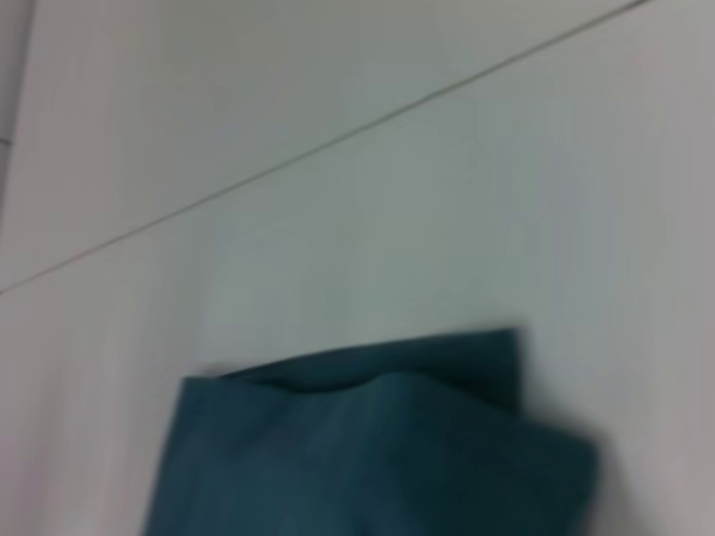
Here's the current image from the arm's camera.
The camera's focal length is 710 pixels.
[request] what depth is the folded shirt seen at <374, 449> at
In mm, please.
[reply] 300
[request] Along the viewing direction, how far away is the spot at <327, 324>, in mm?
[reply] 391
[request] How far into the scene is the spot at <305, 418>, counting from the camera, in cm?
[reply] 35.6
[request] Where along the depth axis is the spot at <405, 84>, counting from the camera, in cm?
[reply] 39.5
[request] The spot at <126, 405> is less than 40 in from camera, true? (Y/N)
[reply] Y.
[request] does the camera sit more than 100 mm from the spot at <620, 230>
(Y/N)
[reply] Y.
